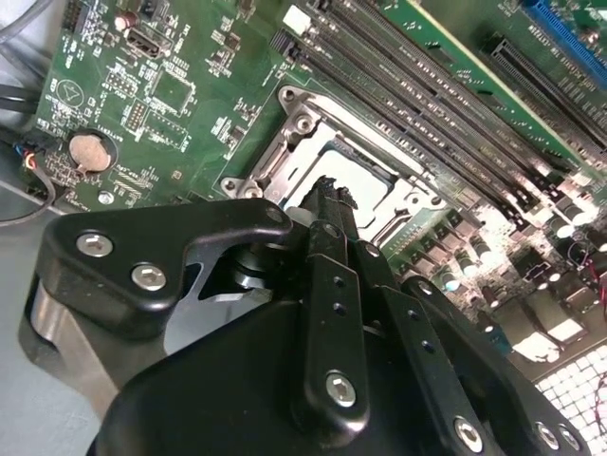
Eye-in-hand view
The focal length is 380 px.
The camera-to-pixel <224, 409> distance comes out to 6 centimeters.
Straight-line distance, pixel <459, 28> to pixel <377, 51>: 4 centimeters.
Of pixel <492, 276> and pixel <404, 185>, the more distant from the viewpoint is pixel <492, 276>.
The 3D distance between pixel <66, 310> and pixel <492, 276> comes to 23 centimeters.
